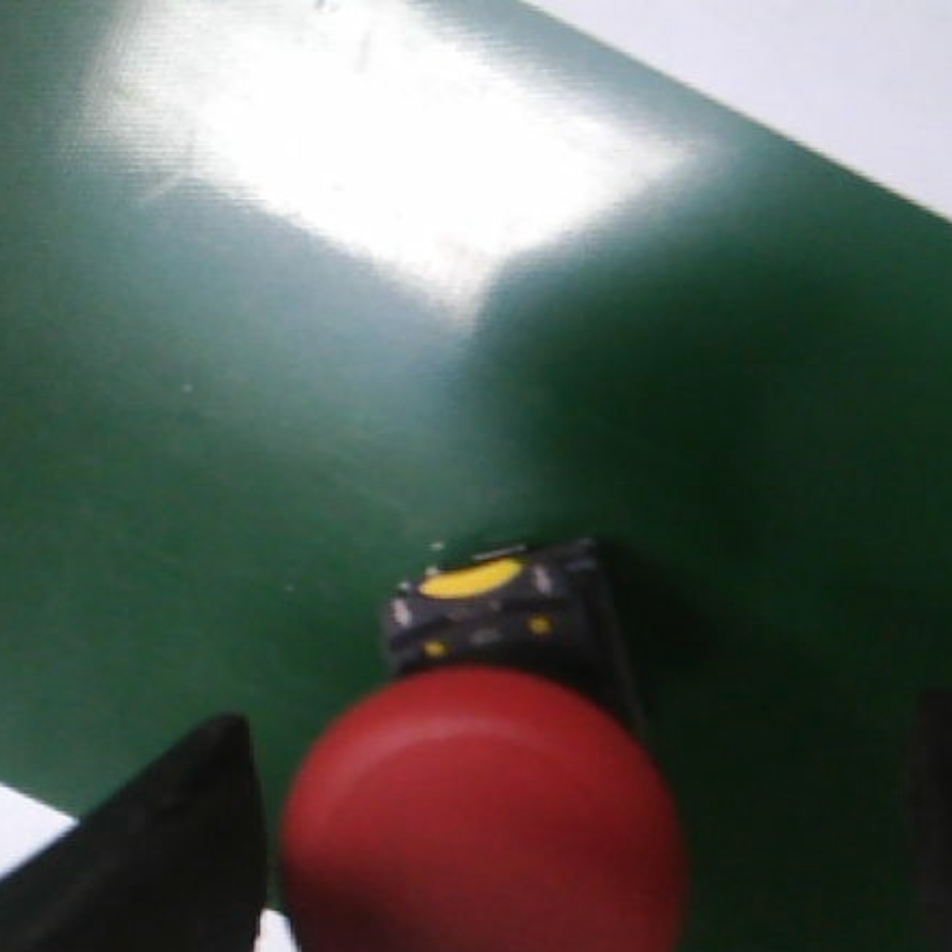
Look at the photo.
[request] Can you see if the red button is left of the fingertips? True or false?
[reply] True
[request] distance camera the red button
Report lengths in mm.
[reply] 97 millimeters
